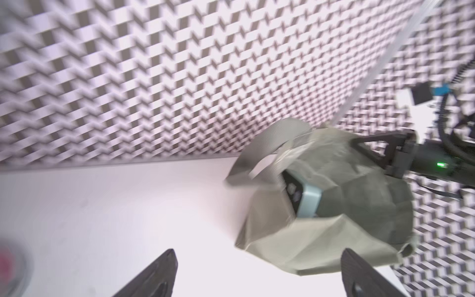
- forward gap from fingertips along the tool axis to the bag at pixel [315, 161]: 27 centimetres
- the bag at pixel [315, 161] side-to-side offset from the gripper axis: right 16 centimetres
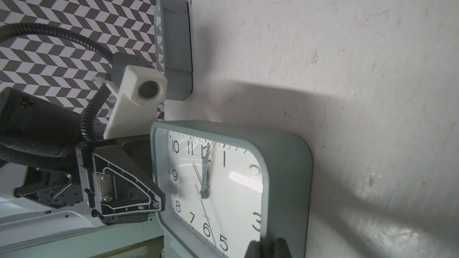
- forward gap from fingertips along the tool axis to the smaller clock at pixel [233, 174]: 6 centimetres
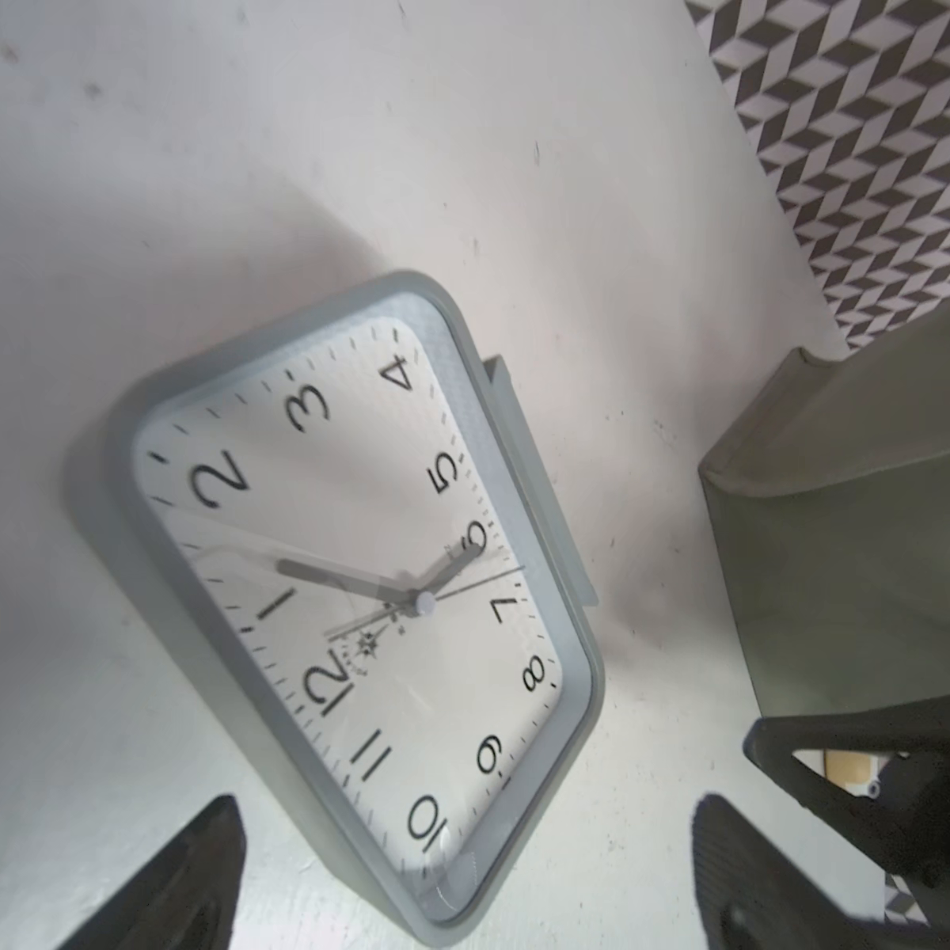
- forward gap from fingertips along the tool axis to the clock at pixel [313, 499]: 6 centimetres
